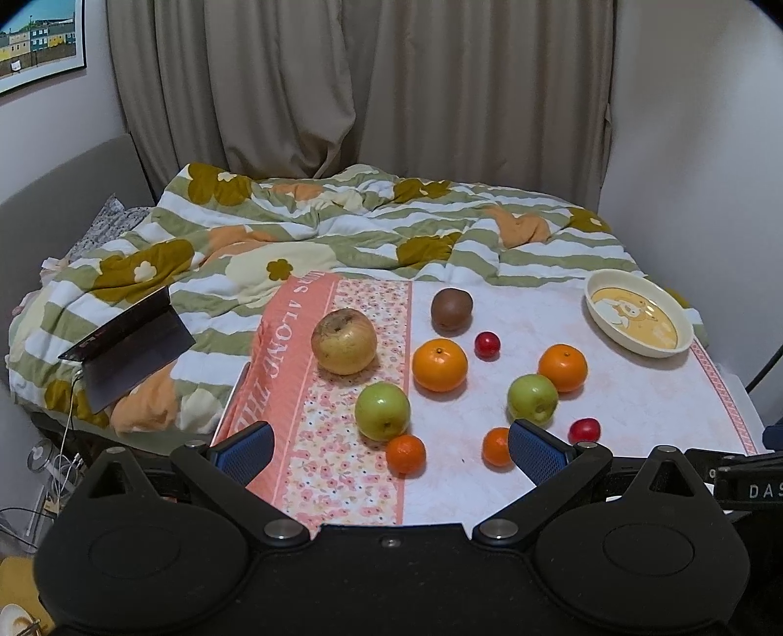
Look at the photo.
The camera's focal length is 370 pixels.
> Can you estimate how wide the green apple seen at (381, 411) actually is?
5.1 cm.
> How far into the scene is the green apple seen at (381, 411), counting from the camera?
32.3 cm.
